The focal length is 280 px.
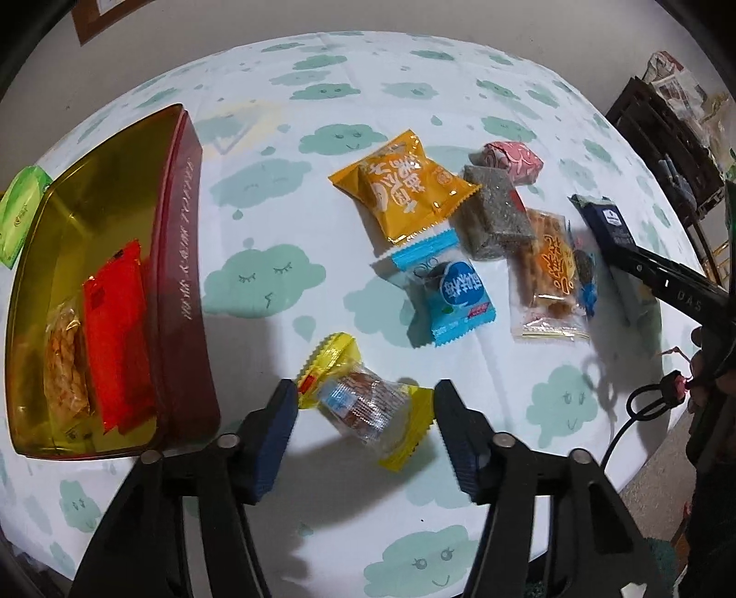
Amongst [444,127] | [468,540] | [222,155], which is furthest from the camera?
[444,127]

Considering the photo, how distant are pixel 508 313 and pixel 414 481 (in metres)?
0.108

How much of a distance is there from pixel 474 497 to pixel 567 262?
0.152 metres

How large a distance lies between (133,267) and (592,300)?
0.957 ft

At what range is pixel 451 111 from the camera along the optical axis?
22.0 cm

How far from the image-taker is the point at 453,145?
0.654 feet

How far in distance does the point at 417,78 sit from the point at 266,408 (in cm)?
35.5

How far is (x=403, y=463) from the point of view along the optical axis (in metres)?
0.118

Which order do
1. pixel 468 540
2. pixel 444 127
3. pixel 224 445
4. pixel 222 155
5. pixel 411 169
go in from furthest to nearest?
1. pixel 444 127
2. pixel 222 155
3. pixel 411 169
4. pixel 468 540
5. pixel 224 445

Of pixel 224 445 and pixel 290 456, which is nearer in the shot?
pixel 224 445

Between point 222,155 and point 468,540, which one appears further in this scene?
point 222,155

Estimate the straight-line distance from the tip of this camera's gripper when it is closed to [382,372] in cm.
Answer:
1.2

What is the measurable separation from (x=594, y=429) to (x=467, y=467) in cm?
14.2

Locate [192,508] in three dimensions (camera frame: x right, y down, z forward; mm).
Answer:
(-94, 105, 103)

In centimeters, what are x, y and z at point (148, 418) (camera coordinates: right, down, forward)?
(-12.2, 5.9, 11.5)

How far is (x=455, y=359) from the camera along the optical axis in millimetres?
142

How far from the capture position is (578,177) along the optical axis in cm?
21.3

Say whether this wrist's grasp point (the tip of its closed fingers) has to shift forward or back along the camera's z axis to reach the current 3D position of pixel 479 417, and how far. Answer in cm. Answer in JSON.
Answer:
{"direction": "back", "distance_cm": 4.6}

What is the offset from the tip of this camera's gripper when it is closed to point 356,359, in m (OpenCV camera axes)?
(-0.005, -0.012, 0.007)

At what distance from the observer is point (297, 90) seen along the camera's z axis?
21.6 centimetres

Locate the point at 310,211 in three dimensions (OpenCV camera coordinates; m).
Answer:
(-0.035, -0.063, 0.165)

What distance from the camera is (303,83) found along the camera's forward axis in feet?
0.731

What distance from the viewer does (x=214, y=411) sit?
117 millimetres

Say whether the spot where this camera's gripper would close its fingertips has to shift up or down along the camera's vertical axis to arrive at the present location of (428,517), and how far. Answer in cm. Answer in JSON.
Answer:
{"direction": "down", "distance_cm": 6.9}

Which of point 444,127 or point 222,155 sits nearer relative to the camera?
point 222,155

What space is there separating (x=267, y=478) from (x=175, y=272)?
0.102 meters

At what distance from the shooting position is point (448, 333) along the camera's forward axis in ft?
0.434
